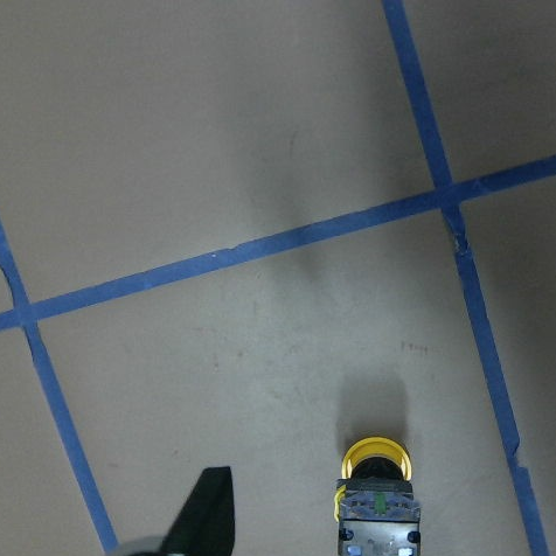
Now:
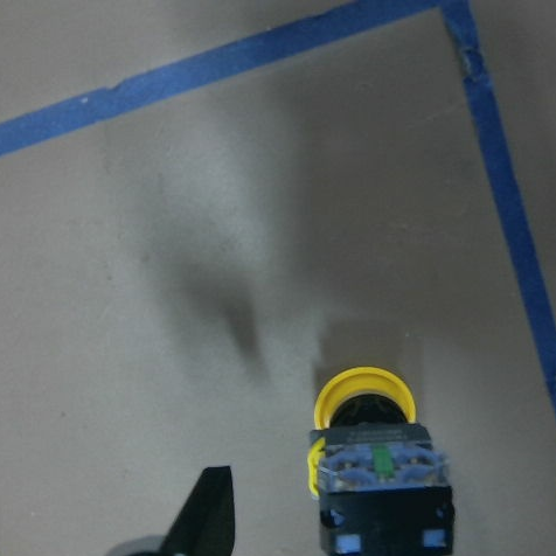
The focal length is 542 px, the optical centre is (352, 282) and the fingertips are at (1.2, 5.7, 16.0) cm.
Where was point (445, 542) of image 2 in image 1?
out of view
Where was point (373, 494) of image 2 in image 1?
[371, 522]
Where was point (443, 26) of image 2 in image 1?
[442, 220]
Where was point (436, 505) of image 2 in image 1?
[409, 533]
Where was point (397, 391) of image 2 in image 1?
[399, 456]
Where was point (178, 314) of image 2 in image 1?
[257, 392]
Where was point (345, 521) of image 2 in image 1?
[353, 537]
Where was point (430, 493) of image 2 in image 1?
[406, 525]
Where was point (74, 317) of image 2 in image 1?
[191, 388]
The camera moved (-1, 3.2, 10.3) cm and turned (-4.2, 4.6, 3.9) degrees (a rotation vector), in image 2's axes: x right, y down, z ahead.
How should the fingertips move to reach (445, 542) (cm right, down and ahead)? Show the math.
In image 1: out of view, so can't triangulate
Depth by eye ≈ 14.3 cm
Right of the camera = (x − centre x) × depth / focal length = (445 − 352) × 14.3 / 542 = 2.5 cm
Down from the camera = (y − centre y) × depth / focal length = (542 − 282) × 14.3 / 542 = 6.9 cm
Offset = (right, down, depth) − fingertips = (2.5, 6.9, 14.3) − (1.2, 5.7, 16.0) = (1.3, 1.2, -1.7) cm
If I closed now, would that point be between the fingertips? yes
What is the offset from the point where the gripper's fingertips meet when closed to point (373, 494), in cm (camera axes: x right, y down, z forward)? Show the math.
In image 1: (371, 522)
Lens distortion: small
Without the rotation = (371, 522) rotated by (4.2, -4.6, -3.9) degrees = (342, 475)
Disparity in x = 342 − 373 = -31 px
Pixels from centre = 342 − 352 = -10 px
Depth = (focal length × move right − pixels from centre × move ahead) / disparity = (542 × (-1) − (-10) × 10.3) / (-31) = (-542 − (-103)) / (-31) = -439 / (-31) = 14.2 cm
Right of the camera = (x − centre x) × depth / focal length = (373 − 352) × 14.2 / 542 = 0.6 cm
Down from the camera = (y − centre y) × depth / focal length = (494 − 282) × 14.2 / 542 = 5.6 cm
Offset = (right, down, depth) − fingertips = (0.6, 5.6, 14.2) − (1.2, 5.7, 16.0) = (-0.6, -0.1, -1.8) cm
If I closed now, would that point be between the fingertips? yes
